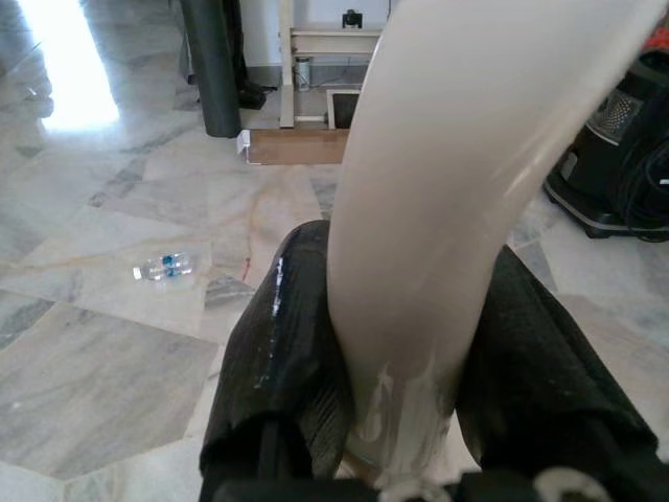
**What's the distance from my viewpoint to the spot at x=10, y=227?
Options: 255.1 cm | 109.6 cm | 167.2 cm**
109.6 cm

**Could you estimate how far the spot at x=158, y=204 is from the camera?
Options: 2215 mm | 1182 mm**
1182 mm

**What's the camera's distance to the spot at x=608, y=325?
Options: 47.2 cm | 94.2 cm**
94.2 cm

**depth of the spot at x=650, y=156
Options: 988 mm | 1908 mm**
988 mm

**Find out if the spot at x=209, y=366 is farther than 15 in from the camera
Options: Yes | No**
Yes

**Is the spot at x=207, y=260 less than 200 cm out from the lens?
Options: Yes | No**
Yes

